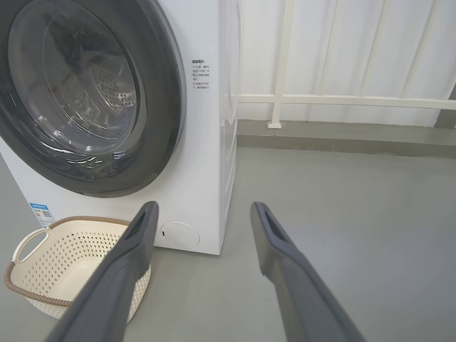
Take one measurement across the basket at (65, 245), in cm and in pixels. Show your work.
True size ≈ 21.8 cm
Endpoints: (27, 299), (87, 216)
Apparent size = √((87 - 27)² + (299 - 216)²) = 102 px
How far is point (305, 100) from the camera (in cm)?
105.6
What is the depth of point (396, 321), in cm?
45.0
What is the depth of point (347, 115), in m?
1.13
